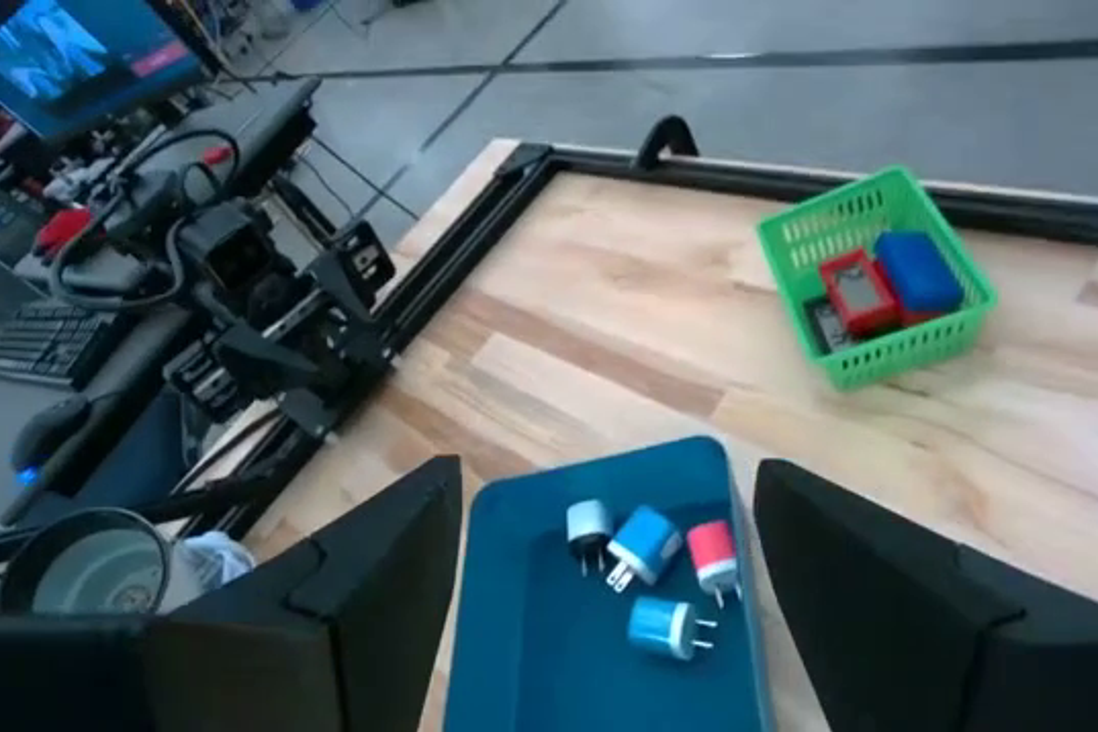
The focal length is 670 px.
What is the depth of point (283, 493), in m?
0.70
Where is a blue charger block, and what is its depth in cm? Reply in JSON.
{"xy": [927, 287], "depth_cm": 42.9}
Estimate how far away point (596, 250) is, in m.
0.69
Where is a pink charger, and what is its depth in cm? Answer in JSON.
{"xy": [708, 534], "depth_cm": 41.8}
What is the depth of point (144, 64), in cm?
88.5
